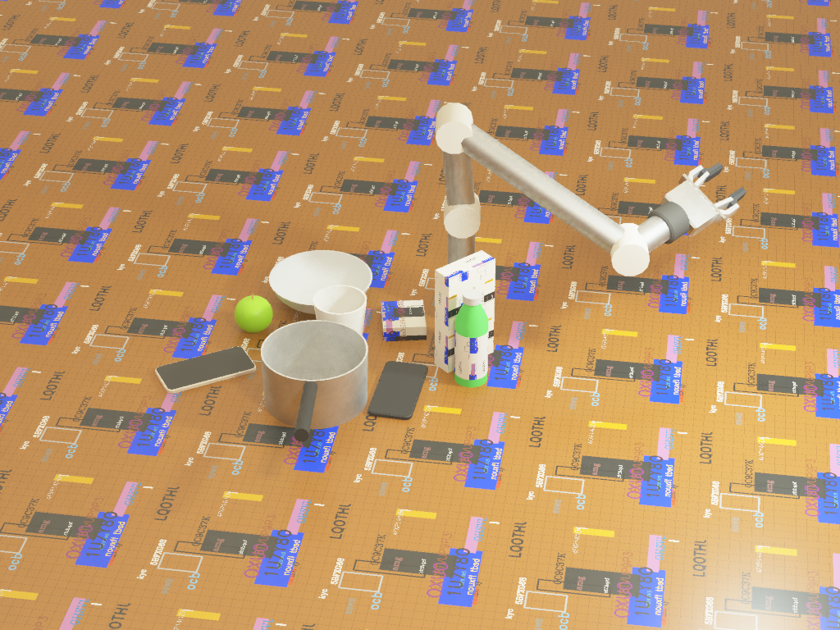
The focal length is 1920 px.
the depth at the box located at 403,321? No need to be exact.
11 ft
How far do you reckon the phone located at 205,369 is from the bowl located at 317,275? No need to be exact.
1 ft
Camera distance of the bowl located at 317,275? No need to be exact.
11 ft
What is the Euclidean distance between the surface at 342,194 and the surface at 746,567? No need to be exact.
4 ft
So how far away from us is the surface at 704,186 in this picture? No need to be exact.
12 ft
So how far away from us is the phone located at 205,369 in this picture? No need to be exact.
10 ft
